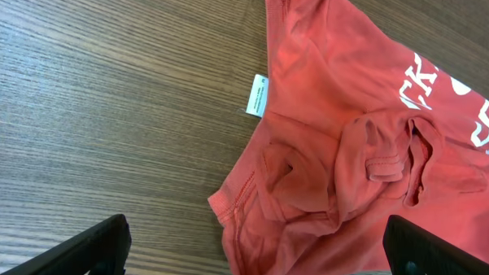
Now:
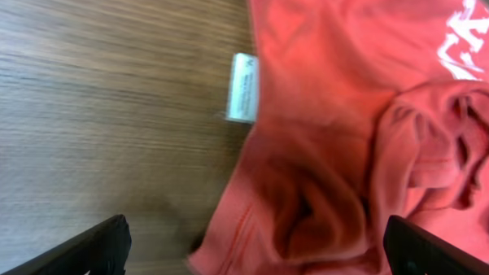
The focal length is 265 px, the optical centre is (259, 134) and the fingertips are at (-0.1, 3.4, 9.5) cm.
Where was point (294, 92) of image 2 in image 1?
[289, 101]
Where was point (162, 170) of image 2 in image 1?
[199, 141]
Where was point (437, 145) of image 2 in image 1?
[385, 146]
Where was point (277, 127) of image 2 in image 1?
[276, 120]
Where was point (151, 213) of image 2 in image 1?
[189, 169]
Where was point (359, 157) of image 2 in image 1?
[330, 149]
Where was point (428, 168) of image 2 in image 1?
[378, 161]
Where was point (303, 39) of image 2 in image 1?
[298, 70]
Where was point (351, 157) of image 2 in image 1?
[325, 148]
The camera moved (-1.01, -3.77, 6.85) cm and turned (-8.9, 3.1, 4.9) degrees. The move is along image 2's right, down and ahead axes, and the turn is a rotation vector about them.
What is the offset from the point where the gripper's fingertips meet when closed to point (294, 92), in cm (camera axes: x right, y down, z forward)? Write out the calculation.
Same point in image 1: (289, 101)
Lens distortion: small
With the camera's turn undone = (289, 101) rotated by (8.9, -3.1, -4.9) degrees = (270, 56)
Disparity in y = 56 - 92 = -36 px
Pixels from centre = 56 - 134 = -78 px
Depth = (focal length * move down - pixels from centre * move ahead) / disparity = (265 * (-3.77) - (-78) * 6.85) / (-36) = (-999.05 - (-534.3)) / (-36) = -464.75 / (-36) = 12.9 cm
Right of the camera = (x - centre x) * depth / focal length = (294 - 259) * 12.9 / 265 = 1.7 cm
Down from the camera = (y - centre y) * depth / focal length = (92 - 134) * 12.9 / 265 = -2.0 cm
Offset = (right, down, depth) - fingertips = (1.7, -2.0, 12.9) - (-0.1, 3.4, 9.5) = (1.8, -5.4, 3.4) cm
Between the fingers? no
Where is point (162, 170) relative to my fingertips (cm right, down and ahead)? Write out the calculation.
Same point in image 1: (199, 141)
Lens distortion: small
With the camera's turn undone = (199, 141) rotated by (8.9, -3.1, -4.9) degrees = (182, 105)
Disparity in y = 105 - 170 = -65 px
Pixels from centre = 105 - 134 = -29 px
Depth = (focal length * move down - pixels from centre * move ahead) / disparity = (265 * (-3.77) - (-29) * 6.85) / (-65) = (-999.05 - (-198.65)) / (-65) = -800.4 / (-65) = 12.3 cm
Right of the camera = (x - centre x) * depth / focal length = (162 - 259) * 12.3 / 265 = -4.5 cm
Down from the camera = (y - centre y) * depth / focal length = (170 - 134) * 12.3 / 265 = 1.7 cm
Offset = (right, down, depth) - fingertips = (-4.5, 1.7, 12.3) - (-0.1, 3.4, 9.5) = (-4.4, -1.7, 2.8) cm
Between the fingers? no
